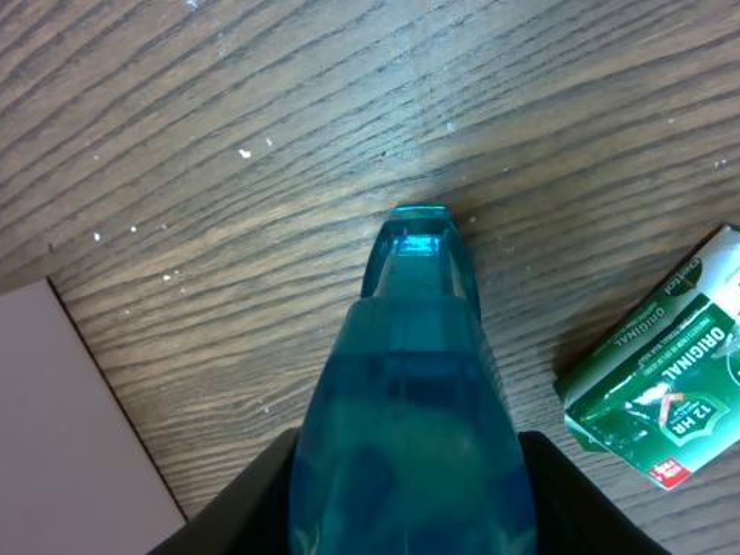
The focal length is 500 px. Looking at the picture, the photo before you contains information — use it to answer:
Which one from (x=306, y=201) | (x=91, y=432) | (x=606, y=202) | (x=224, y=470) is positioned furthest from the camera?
(x=224, y=470)

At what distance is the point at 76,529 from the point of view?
0.199 m

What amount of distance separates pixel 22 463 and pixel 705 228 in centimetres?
26.0

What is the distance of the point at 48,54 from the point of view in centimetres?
19.7

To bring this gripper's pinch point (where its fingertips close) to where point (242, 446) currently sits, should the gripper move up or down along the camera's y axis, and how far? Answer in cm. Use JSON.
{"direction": "down", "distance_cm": 4.4}

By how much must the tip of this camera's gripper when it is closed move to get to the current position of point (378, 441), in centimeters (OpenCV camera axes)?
(-0.6, -1.2, -2.7)

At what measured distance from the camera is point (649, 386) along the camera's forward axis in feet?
0.533

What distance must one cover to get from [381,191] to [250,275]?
0.213 feet

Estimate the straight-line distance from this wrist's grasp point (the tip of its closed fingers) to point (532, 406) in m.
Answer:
0.126

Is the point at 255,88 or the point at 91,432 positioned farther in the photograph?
the point at 91,432

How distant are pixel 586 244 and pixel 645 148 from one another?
0.126ft

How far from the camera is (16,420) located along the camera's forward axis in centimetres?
19.2

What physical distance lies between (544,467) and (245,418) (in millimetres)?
181

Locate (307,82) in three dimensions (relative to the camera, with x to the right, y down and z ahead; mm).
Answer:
(-22, -70, 182)

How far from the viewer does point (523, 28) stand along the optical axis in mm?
163

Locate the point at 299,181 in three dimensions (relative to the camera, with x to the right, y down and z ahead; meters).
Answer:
(-0.026, -0.037, 0.193)

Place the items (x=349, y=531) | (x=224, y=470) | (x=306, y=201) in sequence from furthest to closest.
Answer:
(x=224, y=470)
(x=306, y=201)
(x=349, y=531)

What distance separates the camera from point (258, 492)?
0.230ft

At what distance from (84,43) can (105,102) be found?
0.070 ft

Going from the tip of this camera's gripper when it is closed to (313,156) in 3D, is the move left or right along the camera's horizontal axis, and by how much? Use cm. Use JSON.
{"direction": "left", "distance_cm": 2.8}

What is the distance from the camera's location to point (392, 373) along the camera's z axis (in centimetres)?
7.2

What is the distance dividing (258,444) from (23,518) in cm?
8.6

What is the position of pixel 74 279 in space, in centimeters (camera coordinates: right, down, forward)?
(-12.7, 0.1, 22.5)

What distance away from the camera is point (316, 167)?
0.625ft

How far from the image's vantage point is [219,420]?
234 mm

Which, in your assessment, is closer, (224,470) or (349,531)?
(349,531)

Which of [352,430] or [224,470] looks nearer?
[352,430]
